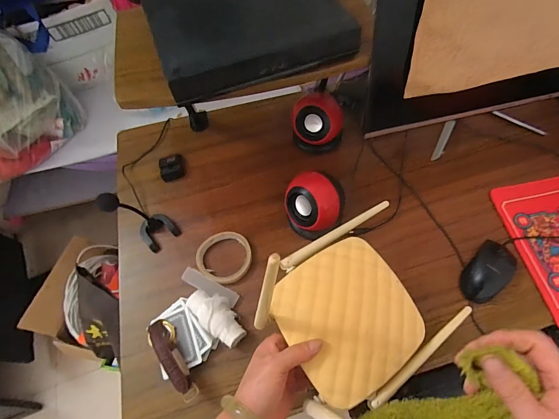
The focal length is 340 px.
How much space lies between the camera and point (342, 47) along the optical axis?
0.438 meters

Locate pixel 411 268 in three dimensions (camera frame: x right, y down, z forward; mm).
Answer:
(230, 101, 571)

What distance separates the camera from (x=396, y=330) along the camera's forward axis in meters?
0.422

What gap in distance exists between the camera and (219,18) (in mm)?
453

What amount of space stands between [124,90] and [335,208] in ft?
1.138

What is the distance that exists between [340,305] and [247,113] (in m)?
0.513

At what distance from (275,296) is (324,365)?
97 mm

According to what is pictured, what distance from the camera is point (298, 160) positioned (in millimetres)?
670

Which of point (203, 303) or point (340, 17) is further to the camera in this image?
point (203, 303)

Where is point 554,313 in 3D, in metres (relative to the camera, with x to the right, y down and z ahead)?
(0.436, 0.165, 0.508)

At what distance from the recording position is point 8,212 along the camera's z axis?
1.412 m

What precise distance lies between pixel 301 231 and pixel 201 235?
0.589ft

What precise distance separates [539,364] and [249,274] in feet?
1.381

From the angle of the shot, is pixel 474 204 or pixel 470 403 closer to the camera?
pixel 470 403

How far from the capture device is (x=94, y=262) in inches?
42.66

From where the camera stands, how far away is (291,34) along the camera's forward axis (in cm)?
44.0

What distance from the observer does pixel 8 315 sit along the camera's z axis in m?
1.202

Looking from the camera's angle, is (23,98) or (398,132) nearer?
(398,132)

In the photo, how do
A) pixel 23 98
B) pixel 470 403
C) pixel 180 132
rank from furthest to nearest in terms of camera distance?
pixel 23 98
pixel 180 132
pixel 470 403

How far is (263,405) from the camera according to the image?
0.361 metres

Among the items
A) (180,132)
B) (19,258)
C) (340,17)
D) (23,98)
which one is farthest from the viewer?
(19,258)

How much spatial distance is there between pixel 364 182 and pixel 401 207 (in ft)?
0.279

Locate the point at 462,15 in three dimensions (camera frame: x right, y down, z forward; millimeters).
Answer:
(253, -269, 432)
